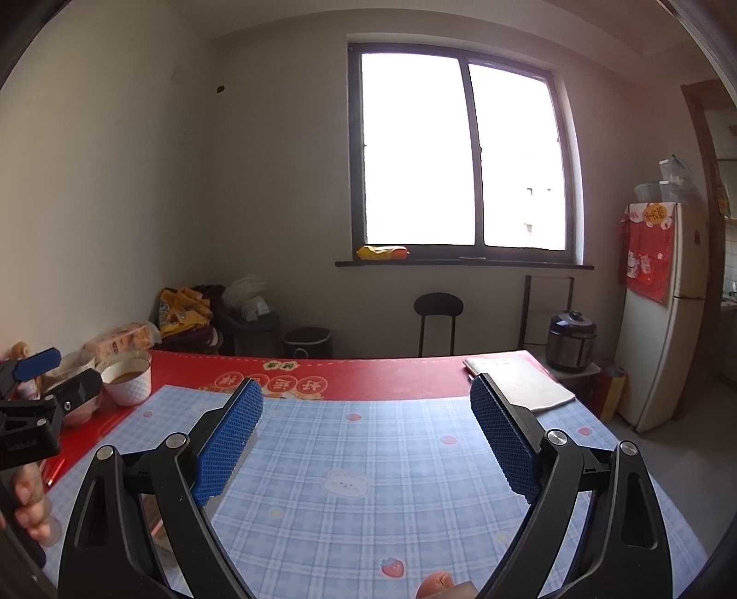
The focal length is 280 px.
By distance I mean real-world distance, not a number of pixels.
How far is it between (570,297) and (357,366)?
147.2 centimetres

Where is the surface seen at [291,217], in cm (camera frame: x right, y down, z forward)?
(-37.4, -45.8, 139.3)

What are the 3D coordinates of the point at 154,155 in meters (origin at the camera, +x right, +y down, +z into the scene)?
(-0.954, -0.688, 0.897)

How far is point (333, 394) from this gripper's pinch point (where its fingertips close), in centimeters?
49.6

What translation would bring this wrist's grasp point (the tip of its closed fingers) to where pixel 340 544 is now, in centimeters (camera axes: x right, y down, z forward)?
(-2.8, 24.1, 11.5)

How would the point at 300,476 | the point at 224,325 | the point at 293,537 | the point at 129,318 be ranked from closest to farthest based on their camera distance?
the point at 293,537, the point at 300,476, the point at 129,318, the point at 224,325

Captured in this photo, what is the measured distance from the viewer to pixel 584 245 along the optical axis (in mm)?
1340

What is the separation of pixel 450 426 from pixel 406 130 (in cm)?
152.9

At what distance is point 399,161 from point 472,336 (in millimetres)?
1050

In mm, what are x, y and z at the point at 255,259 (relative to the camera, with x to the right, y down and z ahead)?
(-577, -252, 1437)

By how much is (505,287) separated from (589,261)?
2.197ft

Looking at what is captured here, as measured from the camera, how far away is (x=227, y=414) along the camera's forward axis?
0.269ft

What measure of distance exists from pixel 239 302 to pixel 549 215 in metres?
1.872

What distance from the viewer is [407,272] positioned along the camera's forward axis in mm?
1424

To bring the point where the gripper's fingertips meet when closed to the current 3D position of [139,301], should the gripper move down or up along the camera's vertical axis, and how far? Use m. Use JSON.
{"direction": "up", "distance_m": 0.056}

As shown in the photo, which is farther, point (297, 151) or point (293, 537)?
point (297, 151)

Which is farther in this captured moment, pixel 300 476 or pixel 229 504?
pixel 300 476

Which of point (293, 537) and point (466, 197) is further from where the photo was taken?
point (466, 197)

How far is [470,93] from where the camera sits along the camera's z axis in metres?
1.281

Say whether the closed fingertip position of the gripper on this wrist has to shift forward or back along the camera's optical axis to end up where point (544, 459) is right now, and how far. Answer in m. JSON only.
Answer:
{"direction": "back", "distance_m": 0.069}

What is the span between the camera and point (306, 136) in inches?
51.16

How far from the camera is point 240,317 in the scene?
123.4 centimetres

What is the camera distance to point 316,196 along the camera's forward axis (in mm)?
1370

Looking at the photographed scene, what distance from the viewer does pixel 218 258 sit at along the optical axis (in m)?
1.441

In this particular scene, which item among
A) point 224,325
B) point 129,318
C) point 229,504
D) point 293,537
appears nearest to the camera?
point 293,537

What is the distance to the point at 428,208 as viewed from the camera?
1.492m

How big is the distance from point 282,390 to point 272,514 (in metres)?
0.339
